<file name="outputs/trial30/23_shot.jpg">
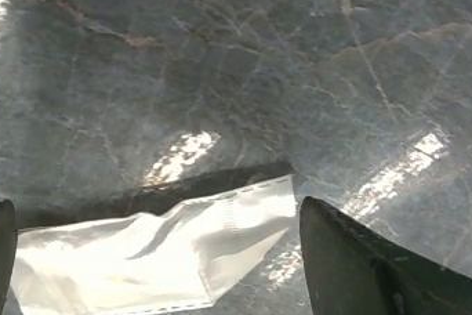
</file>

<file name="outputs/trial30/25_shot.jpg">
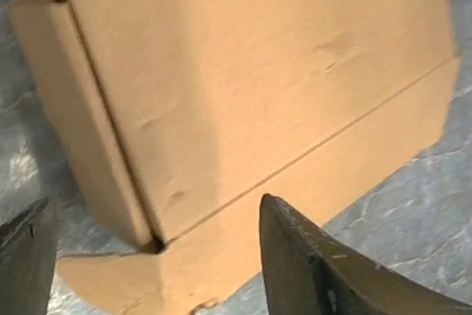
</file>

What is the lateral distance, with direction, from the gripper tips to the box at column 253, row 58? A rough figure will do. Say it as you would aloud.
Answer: Right: three centimetres
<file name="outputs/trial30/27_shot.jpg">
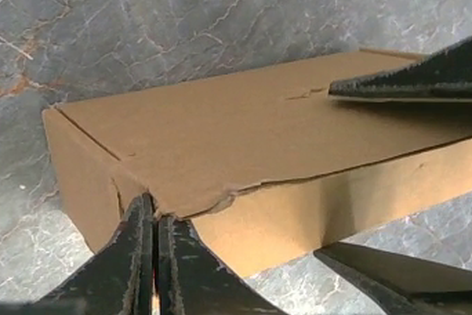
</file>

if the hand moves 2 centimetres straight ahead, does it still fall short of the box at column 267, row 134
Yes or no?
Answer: Yes
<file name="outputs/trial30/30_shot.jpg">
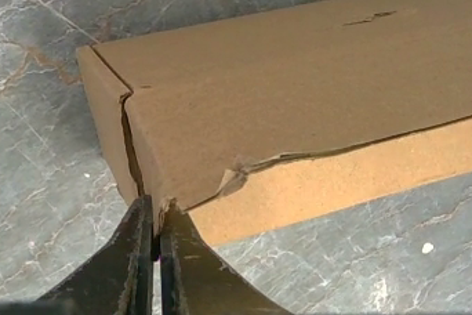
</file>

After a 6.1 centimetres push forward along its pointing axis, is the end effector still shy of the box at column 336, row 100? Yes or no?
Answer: No
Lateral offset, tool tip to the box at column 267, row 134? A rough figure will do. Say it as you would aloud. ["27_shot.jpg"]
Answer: Right: four centimetres
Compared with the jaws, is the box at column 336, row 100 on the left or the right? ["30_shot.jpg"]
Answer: Right
